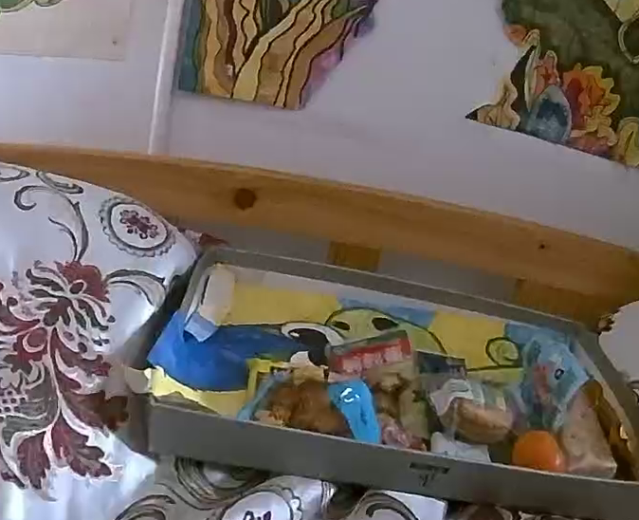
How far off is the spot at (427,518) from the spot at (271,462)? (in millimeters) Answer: roughly 100 mm
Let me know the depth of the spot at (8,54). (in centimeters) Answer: Around 66.5 cm.
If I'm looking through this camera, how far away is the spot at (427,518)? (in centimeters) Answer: 39.5 cm from the camera.
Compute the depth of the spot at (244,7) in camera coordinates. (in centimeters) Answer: Close to 67.8 cm.
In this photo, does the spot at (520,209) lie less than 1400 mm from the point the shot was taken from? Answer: yep
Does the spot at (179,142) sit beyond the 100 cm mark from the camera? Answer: nope
